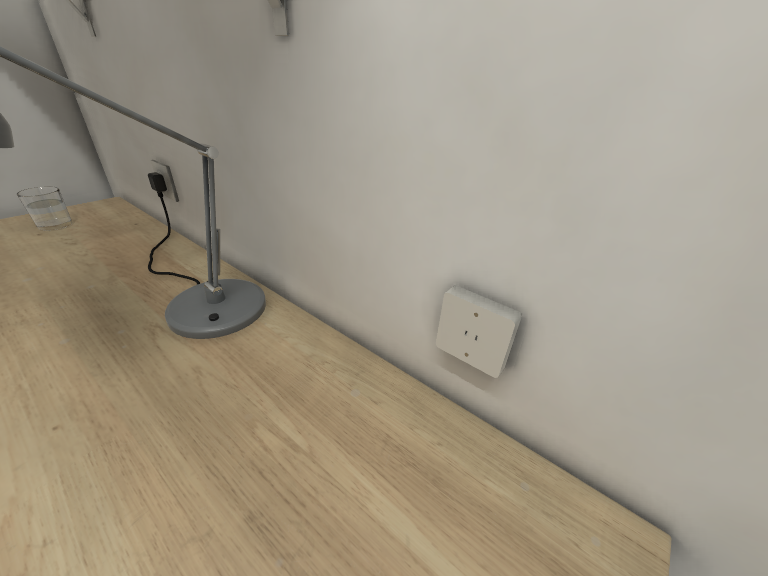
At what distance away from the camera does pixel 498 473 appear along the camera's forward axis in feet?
1.31

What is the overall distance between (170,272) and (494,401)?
683mm

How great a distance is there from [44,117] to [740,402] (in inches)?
60.68

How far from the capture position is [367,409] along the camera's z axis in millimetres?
467

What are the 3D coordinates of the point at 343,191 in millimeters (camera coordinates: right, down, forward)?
(-55, -130, 460)

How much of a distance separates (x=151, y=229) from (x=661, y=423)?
43.35 inches

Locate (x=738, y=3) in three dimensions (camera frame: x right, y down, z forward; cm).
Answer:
(20.4, -16.4, 19.7)

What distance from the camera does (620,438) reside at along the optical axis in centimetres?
35.1

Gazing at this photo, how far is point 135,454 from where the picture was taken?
400 millimetres

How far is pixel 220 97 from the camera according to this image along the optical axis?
551mm

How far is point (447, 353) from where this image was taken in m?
0.46

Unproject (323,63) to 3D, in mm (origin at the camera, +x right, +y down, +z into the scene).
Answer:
(-70, -261, 397)

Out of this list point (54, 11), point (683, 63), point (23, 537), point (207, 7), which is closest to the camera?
point (683, 63)

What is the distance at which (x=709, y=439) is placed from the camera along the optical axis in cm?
29.8

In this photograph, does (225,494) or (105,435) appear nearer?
(225,494)

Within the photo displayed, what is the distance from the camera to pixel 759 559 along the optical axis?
0.31 meters

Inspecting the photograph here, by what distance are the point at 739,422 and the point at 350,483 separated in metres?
0.36

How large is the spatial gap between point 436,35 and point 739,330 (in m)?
0.34

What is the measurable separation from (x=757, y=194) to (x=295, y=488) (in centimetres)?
46.8

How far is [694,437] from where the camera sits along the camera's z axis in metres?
0.30

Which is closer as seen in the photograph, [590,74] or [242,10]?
[590,74]

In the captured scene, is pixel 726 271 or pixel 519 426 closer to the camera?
pixel 726 271

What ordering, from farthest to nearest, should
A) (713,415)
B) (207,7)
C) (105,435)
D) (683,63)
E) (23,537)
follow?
(207,7) > (105,435) > (23,537) > (713,415) > (683,63)
